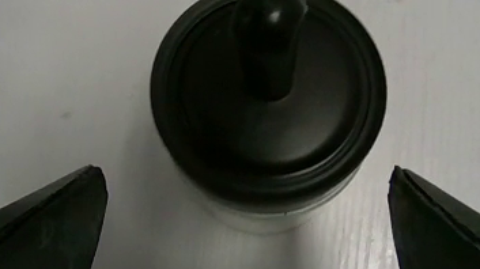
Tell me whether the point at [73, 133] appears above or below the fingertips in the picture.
above
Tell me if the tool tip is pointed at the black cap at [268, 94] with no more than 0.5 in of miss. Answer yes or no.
no
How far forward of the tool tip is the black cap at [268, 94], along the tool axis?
5 mm
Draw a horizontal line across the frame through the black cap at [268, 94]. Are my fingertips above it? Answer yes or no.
no
